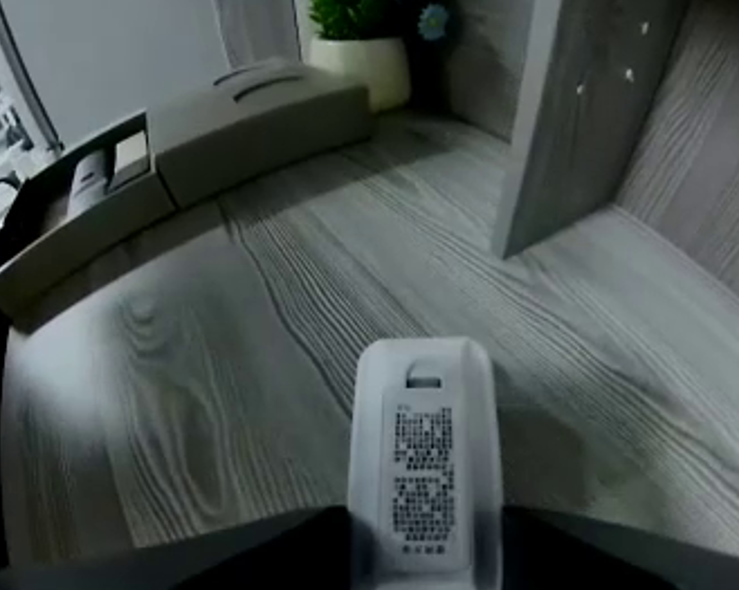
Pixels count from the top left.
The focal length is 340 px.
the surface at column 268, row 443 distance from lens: 13.2 centimetres
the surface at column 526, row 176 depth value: 15.9 centimetres
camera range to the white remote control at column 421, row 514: 8.6 centimetres
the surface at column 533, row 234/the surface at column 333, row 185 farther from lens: The surface at column 333, row 185
